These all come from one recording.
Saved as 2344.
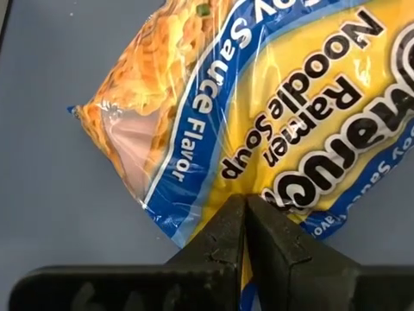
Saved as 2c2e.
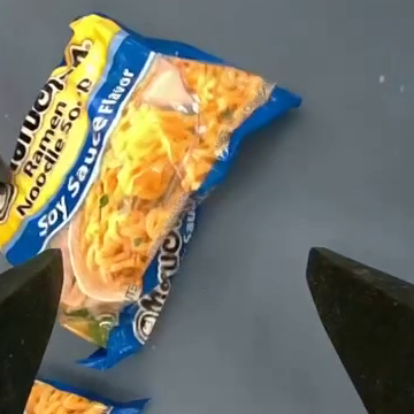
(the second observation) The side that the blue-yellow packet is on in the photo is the left.
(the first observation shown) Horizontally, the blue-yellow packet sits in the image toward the right.
